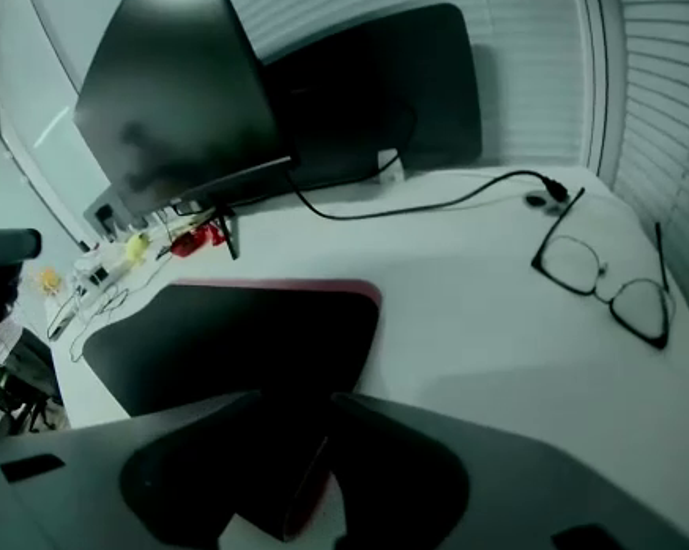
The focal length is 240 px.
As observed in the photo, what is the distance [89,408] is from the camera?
0.627ft

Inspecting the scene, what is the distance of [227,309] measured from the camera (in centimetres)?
25.9

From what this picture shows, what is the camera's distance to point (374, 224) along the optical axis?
0.33m

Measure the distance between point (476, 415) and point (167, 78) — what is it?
49.9cm

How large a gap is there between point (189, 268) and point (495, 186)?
1.770 feet

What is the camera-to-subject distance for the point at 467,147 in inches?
13.39

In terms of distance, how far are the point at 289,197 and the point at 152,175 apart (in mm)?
303

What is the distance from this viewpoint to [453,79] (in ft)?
0.89

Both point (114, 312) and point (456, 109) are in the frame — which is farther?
point (114, 312)

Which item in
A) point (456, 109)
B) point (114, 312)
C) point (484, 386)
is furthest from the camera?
point (114, 312)

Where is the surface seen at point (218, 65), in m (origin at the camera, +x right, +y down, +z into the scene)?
(-0.132, -0.250, 0.198)

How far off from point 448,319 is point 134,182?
666 millimetres

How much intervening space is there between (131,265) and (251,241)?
483 mm

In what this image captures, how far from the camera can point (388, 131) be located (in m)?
0.35

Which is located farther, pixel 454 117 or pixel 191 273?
pixel 191 273

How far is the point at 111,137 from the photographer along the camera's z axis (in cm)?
32.5

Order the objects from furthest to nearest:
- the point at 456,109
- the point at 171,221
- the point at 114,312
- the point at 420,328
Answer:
the point at 171,221
the point at 114,312
the point at 456,109
the point at 420,328

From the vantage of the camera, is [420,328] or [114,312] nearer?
[420,328]

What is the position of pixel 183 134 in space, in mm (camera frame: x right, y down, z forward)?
(-236, -222, 280)

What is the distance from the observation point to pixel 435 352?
0.18 metres

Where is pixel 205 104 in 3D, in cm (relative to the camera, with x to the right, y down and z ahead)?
(-17.1, -23.0, 23.9)

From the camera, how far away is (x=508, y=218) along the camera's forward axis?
27.1cm

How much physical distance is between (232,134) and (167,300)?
0.887ft
